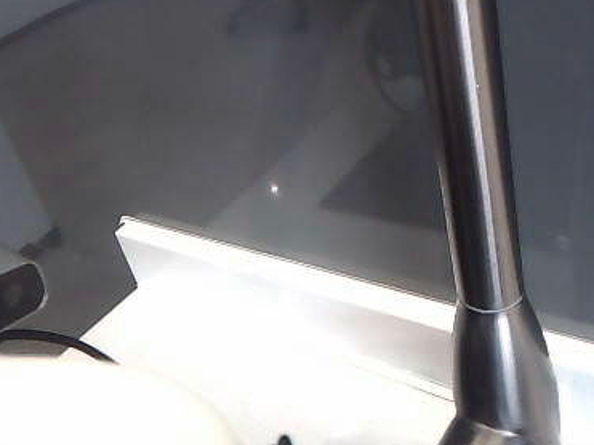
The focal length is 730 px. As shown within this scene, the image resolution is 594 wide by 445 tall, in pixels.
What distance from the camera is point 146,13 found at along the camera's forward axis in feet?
1.34

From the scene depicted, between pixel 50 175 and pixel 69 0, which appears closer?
pixel 69 0

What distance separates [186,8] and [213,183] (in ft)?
0.40

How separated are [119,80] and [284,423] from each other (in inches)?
9.28

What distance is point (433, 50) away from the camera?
0.20 metres

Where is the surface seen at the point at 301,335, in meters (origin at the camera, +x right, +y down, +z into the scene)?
(0.003, 0.075, 0.488)

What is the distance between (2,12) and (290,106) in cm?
23.7

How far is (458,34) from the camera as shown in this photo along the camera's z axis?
19.9 centimetres

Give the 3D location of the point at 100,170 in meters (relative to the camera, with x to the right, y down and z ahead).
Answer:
(-0.146, -0.039, 0.542)

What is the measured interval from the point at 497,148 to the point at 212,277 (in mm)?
321

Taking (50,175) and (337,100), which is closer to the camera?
(337,100)

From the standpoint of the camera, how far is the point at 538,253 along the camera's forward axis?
0.34 metres

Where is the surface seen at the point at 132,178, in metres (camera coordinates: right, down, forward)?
(-0.118, -0.032, 0.523)

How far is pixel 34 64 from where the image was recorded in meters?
0.51

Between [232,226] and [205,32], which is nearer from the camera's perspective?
[205,32]

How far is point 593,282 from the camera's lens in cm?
33.4

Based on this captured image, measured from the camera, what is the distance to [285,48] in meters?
0.36

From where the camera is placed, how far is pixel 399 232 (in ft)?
1.29

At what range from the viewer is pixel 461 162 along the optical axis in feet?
0.74

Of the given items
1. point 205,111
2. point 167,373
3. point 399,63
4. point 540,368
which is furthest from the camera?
point 167,373

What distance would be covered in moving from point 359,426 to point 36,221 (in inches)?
14.71

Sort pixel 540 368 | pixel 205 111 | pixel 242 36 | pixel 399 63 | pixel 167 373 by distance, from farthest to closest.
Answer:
1. pixel 167 373
2. pixel 205 111
3. pixel 242 36
4. pixel 399 63
5. pixel 540 368

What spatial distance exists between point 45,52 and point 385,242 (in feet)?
0.87
